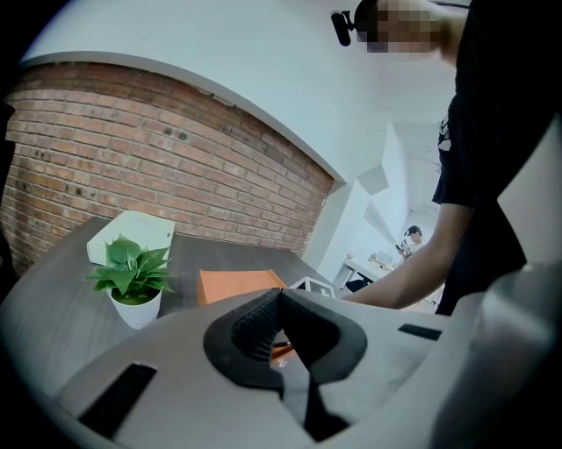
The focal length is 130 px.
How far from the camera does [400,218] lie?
7.884ft

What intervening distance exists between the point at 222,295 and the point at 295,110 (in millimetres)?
827

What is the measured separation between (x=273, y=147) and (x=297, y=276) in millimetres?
735

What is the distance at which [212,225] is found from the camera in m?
0.667

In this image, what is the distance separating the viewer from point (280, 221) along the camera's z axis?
0.921 m

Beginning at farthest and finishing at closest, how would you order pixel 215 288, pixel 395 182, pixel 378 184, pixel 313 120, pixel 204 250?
pixel 395 182, pixel 378 184, pixel 313 120, pixel 204 250, pixel 215 288

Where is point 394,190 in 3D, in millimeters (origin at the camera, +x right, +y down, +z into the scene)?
(1747, -527, 1638)

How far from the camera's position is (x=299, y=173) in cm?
86.6

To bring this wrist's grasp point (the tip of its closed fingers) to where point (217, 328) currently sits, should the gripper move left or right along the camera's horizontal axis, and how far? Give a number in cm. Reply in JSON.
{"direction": "left", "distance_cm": 3.8}

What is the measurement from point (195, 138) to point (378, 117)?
54.31 inches

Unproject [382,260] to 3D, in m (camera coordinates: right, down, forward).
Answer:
(2.387, 0.847, 2.621)

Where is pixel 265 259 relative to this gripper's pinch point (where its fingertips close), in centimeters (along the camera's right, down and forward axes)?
(-9.3, 13.9, 61.9)

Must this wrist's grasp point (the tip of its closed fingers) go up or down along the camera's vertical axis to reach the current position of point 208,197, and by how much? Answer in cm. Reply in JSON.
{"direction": "up", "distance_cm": 18.9}

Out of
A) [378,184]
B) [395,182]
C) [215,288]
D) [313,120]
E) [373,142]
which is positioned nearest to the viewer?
[215,288]

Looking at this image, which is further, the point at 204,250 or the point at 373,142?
the point at 373,142

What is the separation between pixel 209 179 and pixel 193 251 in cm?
34.5

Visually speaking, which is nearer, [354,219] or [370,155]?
[370,155]

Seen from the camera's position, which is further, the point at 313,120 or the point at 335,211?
the point at 335,211

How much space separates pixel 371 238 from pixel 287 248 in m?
2.123

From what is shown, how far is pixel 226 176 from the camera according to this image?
24.53 inches

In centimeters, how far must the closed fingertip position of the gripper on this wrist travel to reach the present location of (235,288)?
27.4

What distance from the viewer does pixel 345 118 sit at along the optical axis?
2.439ft

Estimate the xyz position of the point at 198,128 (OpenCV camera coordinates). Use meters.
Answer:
(-0.370, -0.438, 0.466)

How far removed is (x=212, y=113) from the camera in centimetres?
46.9

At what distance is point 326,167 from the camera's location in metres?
0.876

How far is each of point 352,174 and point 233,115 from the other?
0.945 metres

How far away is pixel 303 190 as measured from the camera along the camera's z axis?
0.945m
